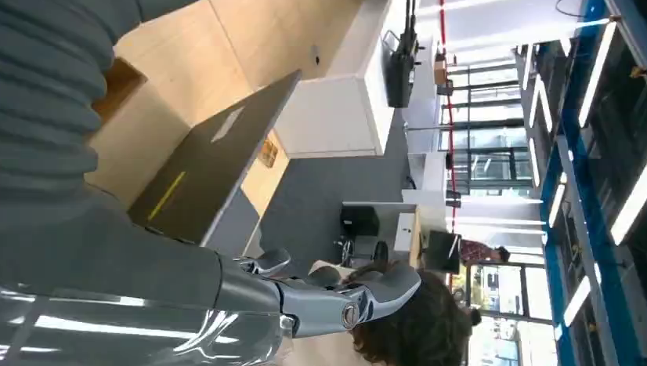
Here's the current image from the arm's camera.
the spot at pixel [153, 96] z distance from camera = 509 mm
depth to the spot at pixel [495, 167] = 5279 mm
the spot at pixel [153, 96] → the spot at pixel [260, 30] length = 339 mm
depth to the spot at pixel [295, 109] = 766 mm
